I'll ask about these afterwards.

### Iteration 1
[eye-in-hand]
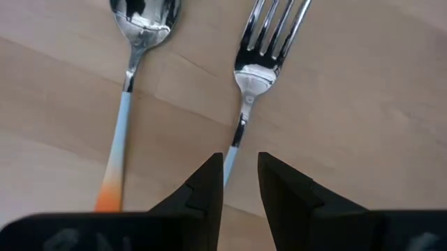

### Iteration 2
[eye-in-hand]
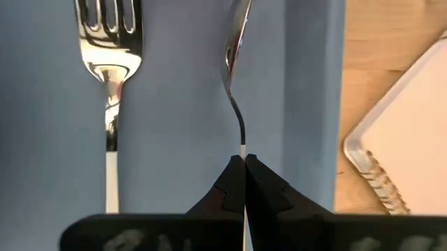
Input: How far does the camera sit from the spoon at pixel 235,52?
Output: 11.5 centimetres
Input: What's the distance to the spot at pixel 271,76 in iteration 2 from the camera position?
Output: 12.3 centimetres

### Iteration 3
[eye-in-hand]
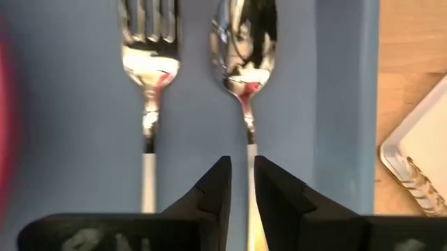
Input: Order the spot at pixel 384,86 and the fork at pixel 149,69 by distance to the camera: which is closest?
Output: the fork at pixel 149,69
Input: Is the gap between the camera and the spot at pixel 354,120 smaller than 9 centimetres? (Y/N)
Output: N

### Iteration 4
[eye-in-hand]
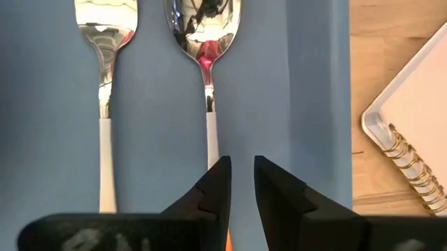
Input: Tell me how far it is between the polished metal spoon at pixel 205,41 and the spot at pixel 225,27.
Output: 1.2 centimetres
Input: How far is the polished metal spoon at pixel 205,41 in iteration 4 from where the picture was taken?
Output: 10.5 centimetres
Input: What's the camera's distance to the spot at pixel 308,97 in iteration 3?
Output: 12.5 centimetres
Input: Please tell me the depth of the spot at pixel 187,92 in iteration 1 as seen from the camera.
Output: 13.4 centimetres
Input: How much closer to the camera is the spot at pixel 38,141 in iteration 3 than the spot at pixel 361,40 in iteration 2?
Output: 3.5 centimetres
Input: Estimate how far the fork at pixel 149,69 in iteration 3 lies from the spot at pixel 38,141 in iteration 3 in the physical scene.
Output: 5.9 centimetres
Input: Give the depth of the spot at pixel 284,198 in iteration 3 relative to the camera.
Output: 6.8 centimetres
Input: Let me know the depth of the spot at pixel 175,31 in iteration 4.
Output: 10.2 centimetres
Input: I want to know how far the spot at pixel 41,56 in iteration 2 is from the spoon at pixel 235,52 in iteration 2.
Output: 8.5 centimetres
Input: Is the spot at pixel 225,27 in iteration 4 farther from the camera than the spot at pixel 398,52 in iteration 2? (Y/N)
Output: N
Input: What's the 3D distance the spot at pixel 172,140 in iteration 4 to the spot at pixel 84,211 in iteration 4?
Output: 5.3 centimetres
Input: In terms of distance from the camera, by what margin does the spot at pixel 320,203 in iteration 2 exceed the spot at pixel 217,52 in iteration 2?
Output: 3.2 centimetres
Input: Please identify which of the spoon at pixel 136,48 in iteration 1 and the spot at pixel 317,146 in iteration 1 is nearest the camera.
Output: the spoon at pixel 136,48 in iteration 1
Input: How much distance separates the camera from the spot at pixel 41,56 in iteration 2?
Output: 9.4 centimetres
